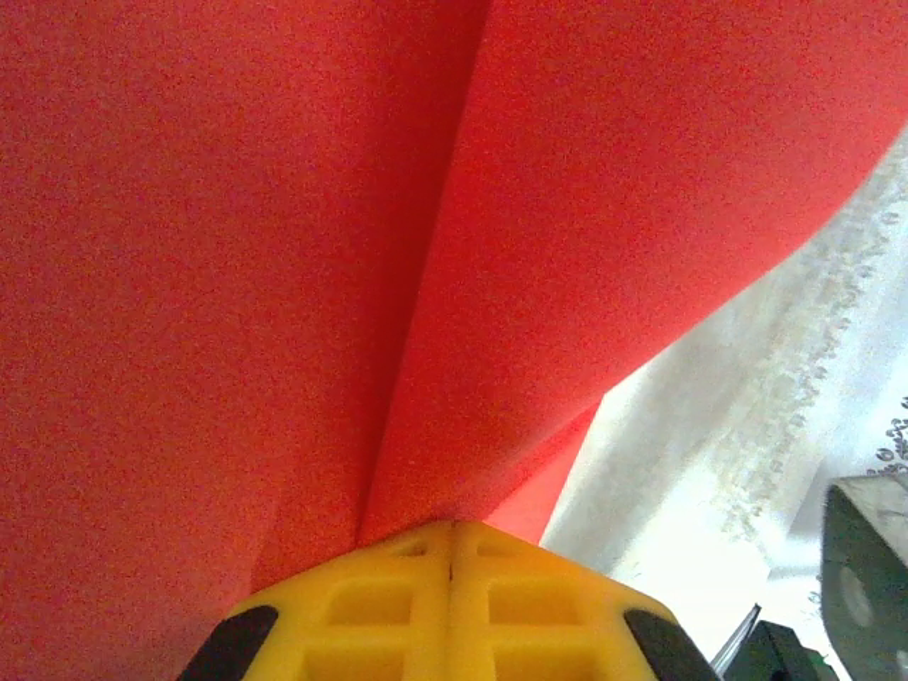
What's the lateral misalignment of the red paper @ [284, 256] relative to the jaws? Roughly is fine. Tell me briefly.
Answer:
Something like 18 millimetres left.
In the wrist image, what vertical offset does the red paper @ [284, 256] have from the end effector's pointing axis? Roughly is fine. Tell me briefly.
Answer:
Move 54 millimetres up.
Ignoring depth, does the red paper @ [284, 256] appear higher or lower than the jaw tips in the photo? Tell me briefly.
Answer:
The red paper @ [284, 256] is higher in the photo.
